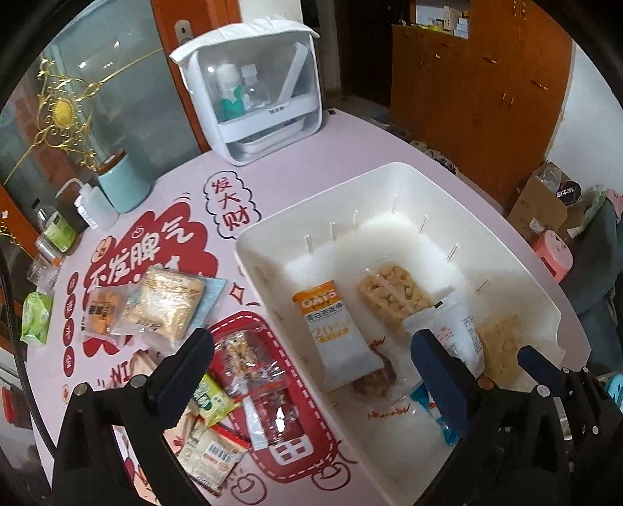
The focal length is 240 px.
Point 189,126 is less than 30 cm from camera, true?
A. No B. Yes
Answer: A.
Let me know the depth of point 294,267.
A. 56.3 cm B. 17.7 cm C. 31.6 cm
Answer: C.
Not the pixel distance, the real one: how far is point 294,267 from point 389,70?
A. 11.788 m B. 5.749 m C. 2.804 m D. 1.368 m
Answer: C.
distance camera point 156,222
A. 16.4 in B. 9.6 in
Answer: A.
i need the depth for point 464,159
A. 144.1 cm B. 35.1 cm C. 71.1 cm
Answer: A.
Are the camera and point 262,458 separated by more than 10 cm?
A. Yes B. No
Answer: A.
